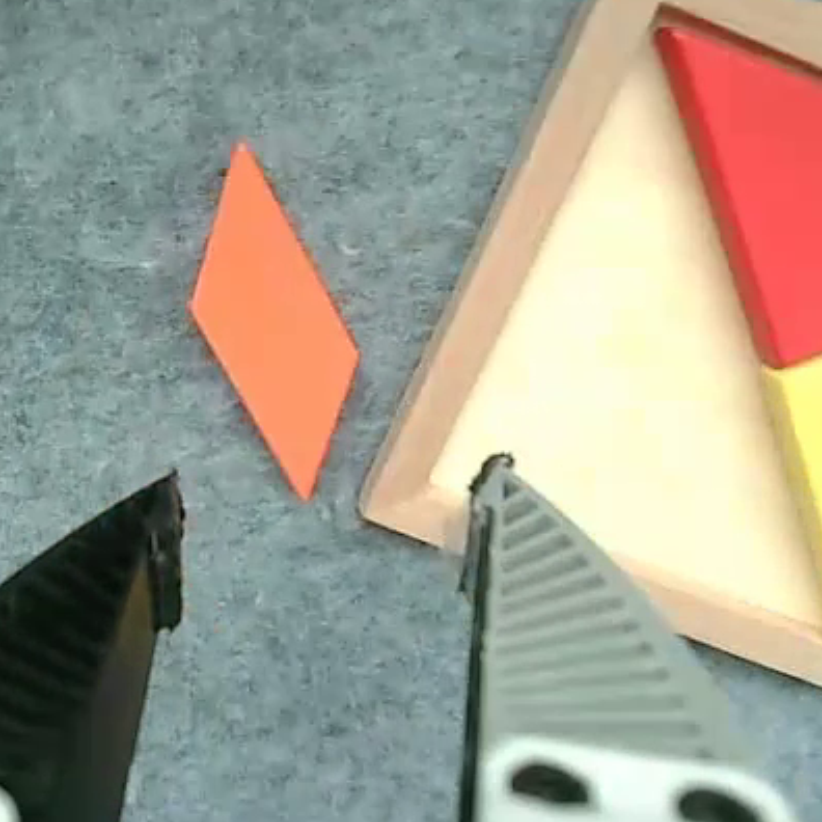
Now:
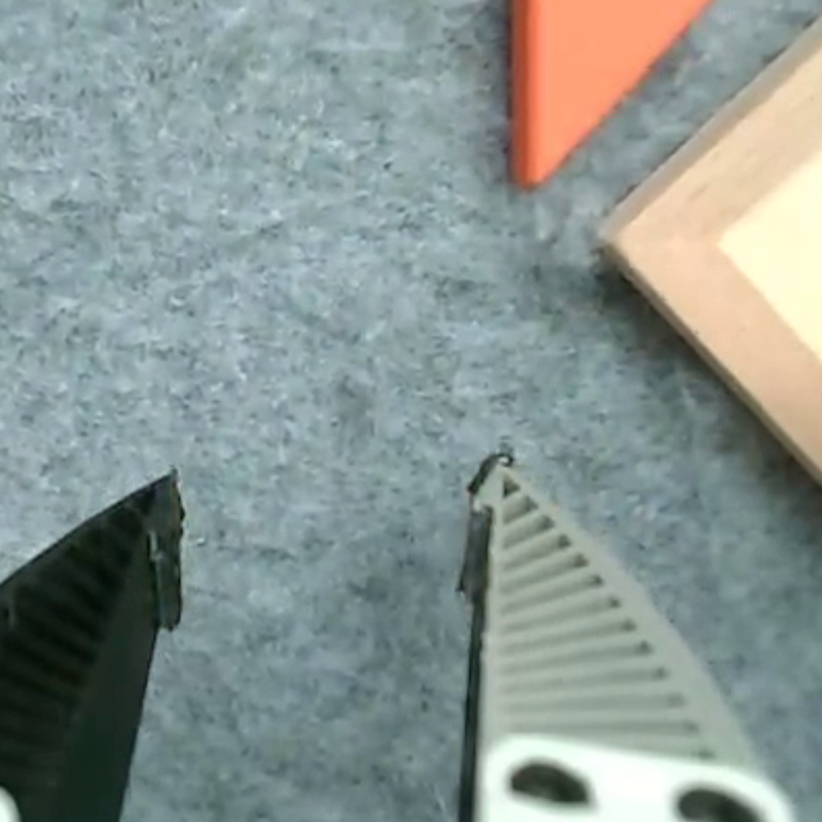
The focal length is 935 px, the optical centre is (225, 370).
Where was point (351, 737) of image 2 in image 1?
[365, 816]
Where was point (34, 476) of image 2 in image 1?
hidden
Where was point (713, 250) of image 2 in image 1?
[423, 501]
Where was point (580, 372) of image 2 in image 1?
[396, 569]
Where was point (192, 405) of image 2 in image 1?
[179, 667]
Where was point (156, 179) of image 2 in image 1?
hidden
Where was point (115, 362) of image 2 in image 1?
hidden
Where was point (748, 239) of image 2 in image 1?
[454, 468]
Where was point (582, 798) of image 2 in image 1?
on the gripper
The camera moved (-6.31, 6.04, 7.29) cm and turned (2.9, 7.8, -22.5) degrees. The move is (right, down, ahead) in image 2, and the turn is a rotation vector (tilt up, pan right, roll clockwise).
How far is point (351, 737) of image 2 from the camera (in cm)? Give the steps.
In image 1: (365, 816)
Lens distortion: small
Corrected for the turn = (365, 816) rotated by (-2.9, -7.8, 22.5) degrees = (47, 871)
Parallax in x = 47 - 351 = -304 px
Pixels from centre = 47 - 225 = -178 px
Depth = (focal length * move right - pixels from centre * move ahead) / parallax = (935 * (-6.31) - (-178) * 7.29) / (-304) = (-5899.85 - (-1297.62)) / (-304) = -4602.23 / (-304) = 15.1 cm
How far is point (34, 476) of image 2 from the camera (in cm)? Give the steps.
In image 1: hidden, so can't triangulate
Depth ≈ 14.3 cm
